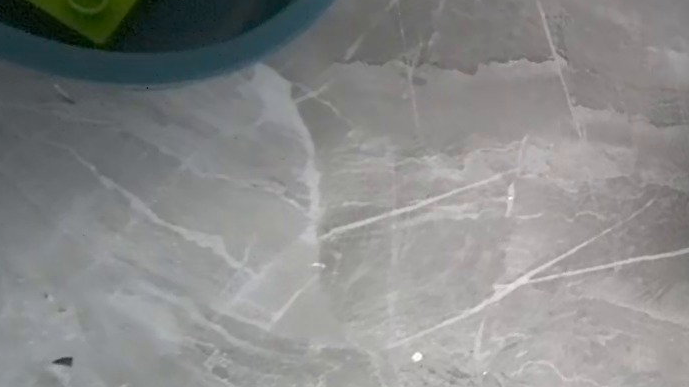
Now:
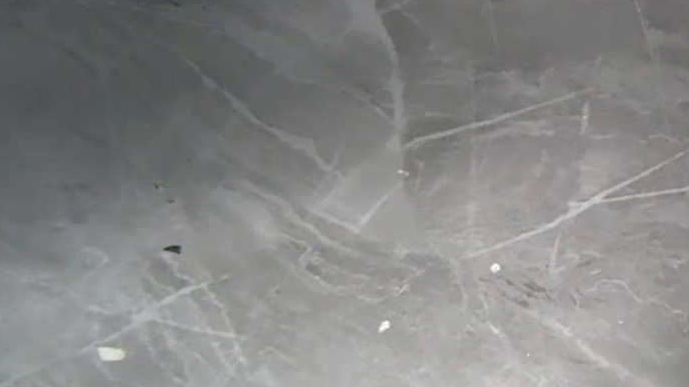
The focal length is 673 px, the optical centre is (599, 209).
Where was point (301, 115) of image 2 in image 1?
[208, 212]
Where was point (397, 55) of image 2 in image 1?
[312, 145]
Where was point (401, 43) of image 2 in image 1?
[317, 132]
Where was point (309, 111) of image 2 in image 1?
[216, 207]
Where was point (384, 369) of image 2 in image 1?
out of view
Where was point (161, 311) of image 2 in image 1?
out of view
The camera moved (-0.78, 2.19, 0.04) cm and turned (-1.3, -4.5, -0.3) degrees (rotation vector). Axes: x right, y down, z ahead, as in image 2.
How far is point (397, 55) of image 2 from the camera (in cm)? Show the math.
Match in image 1: (312, 145)
Lens distortion: small, but non-square pixels can throw off triangulation
Depth ~ 21.3 cm
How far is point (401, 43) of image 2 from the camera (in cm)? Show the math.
Match in image 1: (317, 132)
Lens distortion: small, but non-square pixels can throw off triangulation
Depth ~ 21.4 cm
